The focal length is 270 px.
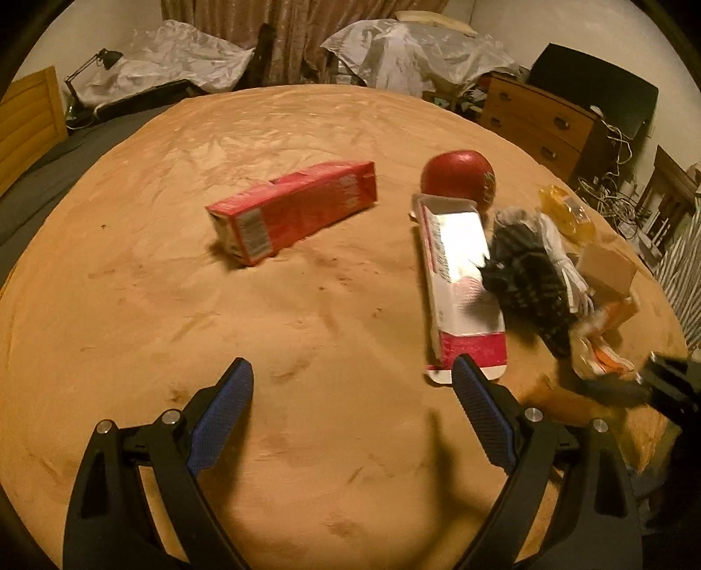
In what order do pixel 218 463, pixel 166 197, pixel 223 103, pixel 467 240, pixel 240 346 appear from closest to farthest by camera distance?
1. pixel 218 463
2. pixel 240 346
3. pixel 467 240
4. pixel 166 197
5. pixel 223 103

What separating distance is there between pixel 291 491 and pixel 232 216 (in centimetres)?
15.0

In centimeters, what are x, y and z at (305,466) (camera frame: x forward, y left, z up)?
(9.8, 2.1, -7.8)

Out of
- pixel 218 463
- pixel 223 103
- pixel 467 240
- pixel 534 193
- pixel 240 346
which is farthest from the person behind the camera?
pixel 223 103

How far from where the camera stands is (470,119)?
55.77 inches

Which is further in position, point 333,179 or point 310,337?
point 333,179

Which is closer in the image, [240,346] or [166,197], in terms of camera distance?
[240,346]

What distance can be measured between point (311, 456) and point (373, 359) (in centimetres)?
6.0

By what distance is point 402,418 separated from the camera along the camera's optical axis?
119mm

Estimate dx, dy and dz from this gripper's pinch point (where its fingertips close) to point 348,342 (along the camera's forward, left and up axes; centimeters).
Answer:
(1.1, 0.2, 0.6)

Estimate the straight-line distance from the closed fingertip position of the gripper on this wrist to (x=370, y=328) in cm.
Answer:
2.5

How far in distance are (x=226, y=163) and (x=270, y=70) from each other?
2032mm

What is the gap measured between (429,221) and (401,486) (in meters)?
0.170

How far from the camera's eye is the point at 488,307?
0.522ft

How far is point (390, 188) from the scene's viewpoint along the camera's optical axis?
0.265 meters

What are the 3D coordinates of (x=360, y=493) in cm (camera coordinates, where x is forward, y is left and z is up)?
(9.2, -0.3, -8.9)

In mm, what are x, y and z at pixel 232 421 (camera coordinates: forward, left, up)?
(87, 46, -51)

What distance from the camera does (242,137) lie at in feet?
1.187

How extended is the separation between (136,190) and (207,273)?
0.215 m

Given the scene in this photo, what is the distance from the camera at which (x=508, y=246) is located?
150mm

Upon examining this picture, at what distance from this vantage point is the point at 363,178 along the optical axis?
207 mm

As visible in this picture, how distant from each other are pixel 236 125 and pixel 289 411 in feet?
1.739

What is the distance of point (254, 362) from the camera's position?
0.126 metres

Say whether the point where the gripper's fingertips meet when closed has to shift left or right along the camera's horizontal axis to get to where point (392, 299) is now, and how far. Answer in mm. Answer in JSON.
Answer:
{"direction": "right", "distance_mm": 25}

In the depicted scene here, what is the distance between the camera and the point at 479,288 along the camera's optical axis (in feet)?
0.538

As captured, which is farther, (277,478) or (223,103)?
(223,103)

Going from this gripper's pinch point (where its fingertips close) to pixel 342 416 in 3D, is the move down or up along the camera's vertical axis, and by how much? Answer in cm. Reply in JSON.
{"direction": "down", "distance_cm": 2.5}
